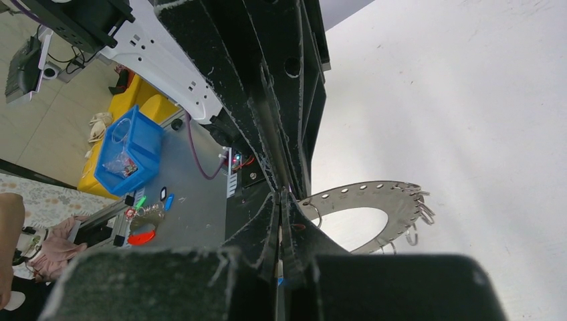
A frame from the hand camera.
the blue bin seen at (x=134, y=134) measured width - 10 in
depth reading for the blue bin seen at (x=134, y=134) - 33 in
